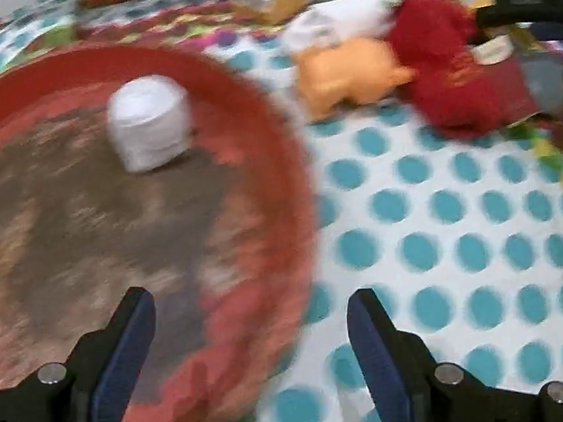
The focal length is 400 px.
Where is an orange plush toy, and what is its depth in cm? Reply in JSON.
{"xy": [359, 70], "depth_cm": 25.0}
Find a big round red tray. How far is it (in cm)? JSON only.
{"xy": [15, 199], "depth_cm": 25.1}
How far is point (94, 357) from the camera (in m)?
0.080
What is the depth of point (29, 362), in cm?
18.1
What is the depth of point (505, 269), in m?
0.195
